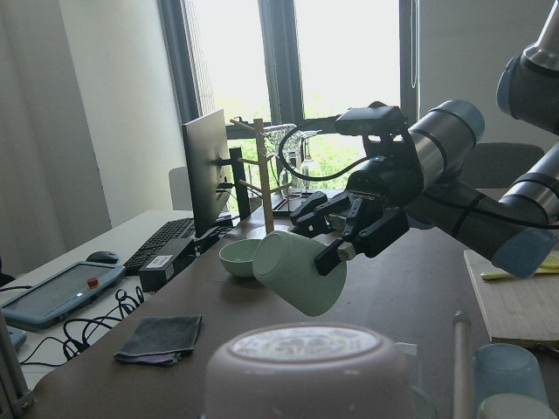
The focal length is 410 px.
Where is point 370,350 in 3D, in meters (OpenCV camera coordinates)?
(0.031, 0.047, 0.138)

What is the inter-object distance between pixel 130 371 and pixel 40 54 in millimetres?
2298

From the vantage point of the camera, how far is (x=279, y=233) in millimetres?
423

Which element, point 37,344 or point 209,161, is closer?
point 37,344

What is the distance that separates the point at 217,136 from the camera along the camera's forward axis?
1.406 m

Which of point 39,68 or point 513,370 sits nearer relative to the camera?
point 513,370

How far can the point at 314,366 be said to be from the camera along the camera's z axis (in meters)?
0.126

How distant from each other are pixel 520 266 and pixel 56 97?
256.5 cm

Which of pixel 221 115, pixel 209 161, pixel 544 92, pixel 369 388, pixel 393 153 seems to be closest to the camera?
pixel 369 388

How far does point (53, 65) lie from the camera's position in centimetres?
230.9

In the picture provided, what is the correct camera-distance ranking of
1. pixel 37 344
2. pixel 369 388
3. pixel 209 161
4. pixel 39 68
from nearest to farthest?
pixel 369 388 → pixel 37 344 → pixel 209 161 → pixel 39 68

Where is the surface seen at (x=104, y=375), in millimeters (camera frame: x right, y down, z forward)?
(-289, 271, 669)

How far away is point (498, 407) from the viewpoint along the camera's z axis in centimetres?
33.3

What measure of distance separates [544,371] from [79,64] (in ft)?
8.409

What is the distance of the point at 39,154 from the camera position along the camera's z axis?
98.88 inches

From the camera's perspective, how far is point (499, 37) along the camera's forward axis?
7.025ft

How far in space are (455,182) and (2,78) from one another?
8.844 feet

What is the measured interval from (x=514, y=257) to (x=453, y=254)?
1.493 ft

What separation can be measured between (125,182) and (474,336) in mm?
2460

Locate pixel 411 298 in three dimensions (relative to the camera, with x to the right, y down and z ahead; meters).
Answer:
(0.257, 0.168, 0.792)

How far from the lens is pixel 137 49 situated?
2845 mm

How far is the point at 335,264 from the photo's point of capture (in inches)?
17.04

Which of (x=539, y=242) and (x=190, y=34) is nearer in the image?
(x=539, y=242)
